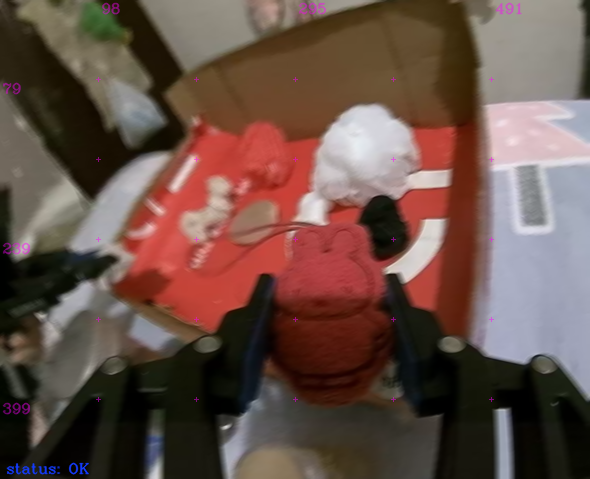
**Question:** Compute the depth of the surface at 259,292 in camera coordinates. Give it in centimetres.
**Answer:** 10.6 centimeters.

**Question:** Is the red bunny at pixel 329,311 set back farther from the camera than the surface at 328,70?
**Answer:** No.

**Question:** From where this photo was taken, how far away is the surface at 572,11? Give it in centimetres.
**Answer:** 54.3 centimeters.

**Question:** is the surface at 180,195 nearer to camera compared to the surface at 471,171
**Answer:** No.

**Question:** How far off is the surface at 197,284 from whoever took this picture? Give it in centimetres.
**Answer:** 31.4 centimeters.

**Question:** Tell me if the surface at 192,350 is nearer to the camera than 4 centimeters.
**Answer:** No.

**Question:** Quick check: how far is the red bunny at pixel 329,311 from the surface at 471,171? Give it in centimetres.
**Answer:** 19.7 centimeters.

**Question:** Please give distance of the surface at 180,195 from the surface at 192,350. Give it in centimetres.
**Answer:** 34.2 centimeters.

